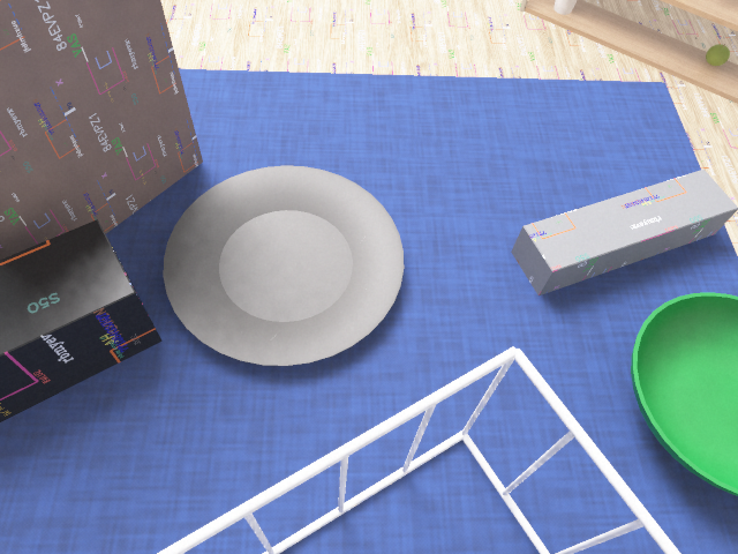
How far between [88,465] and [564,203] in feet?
1.429

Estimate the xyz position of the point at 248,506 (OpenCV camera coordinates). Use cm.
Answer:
(-5.1, 9.7, 25.5)

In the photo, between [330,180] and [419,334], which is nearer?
[419,334]

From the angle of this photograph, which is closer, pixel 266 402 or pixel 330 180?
pixel 266 402

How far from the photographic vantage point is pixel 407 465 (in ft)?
1.269

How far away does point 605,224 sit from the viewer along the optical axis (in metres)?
0.482

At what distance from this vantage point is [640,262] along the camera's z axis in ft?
1.678

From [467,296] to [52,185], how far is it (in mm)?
320

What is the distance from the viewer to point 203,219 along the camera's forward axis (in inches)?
19.48

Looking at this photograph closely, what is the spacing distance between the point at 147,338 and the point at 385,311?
0.578 feet

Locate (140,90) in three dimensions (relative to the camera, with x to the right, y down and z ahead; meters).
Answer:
(-0.167, -0.136, 0.438)

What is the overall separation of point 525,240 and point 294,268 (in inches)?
7.37

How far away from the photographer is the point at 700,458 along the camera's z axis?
0.417 metres

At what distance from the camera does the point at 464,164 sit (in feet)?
1.836

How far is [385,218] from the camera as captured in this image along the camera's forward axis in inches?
19.78

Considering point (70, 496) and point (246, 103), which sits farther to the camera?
point (246, 103)

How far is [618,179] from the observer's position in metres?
0.560
